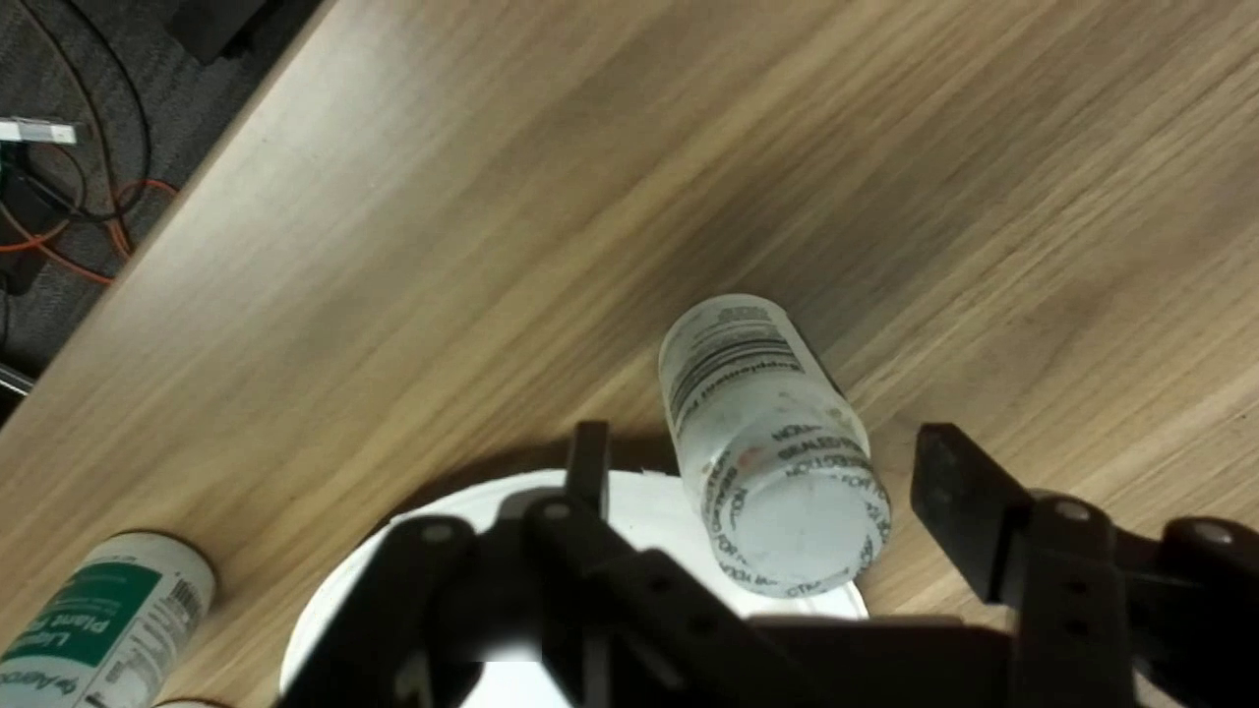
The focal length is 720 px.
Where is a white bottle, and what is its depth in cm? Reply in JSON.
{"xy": [780, 483], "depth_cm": 15.0}
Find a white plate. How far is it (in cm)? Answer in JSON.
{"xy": [653, 517], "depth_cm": 24.3}
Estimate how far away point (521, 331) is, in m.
0.220
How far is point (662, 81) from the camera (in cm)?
19.0
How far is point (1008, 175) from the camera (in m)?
0.209
